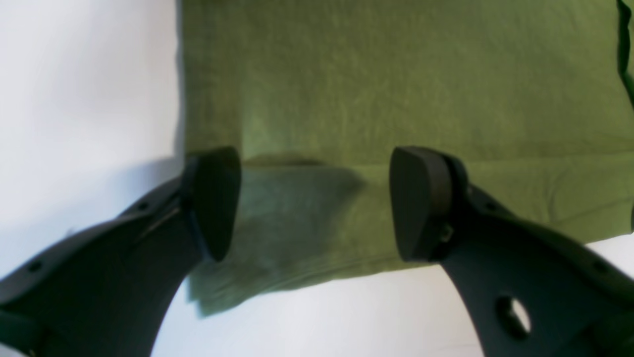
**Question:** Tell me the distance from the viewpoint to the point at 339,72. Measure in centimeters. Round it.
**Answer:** 14

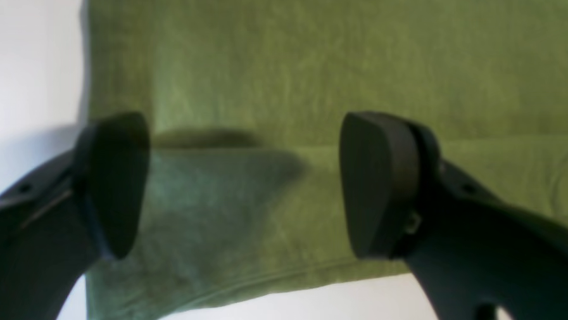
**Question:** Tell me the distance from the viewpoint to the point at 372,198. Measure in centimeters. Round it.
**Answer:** 8

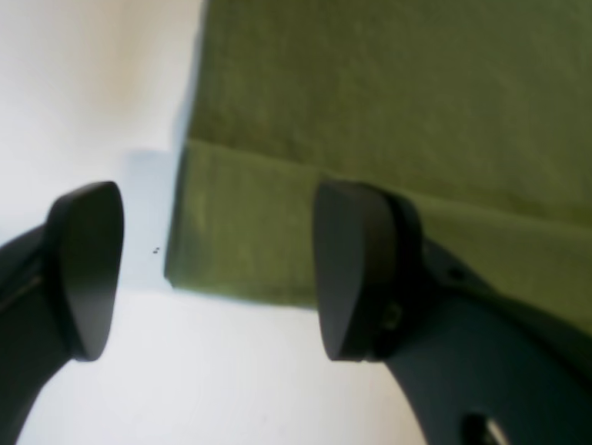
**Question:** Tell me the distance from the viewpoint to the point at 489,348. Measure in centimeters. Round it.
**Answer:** 7

